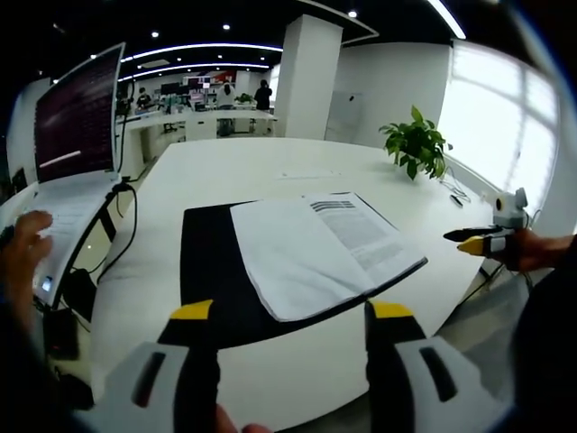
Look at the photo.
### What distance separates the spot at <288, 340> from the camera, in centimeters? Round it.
21 centimeters or so.

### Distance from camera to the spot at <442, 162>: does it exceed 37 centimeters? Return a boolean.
true

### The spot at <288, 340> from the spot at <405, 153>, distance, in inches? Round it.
Somewhere around 37 inches.

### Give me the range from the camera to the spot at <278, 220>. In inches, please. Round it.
The depth is 16 inches.

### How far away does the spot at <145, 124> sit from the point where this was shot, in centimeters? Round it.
I'd say 167 centimeters.

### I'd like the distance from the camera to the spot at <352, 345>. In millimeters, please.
The spot at <352, 345> sits about 204 millimeters away.

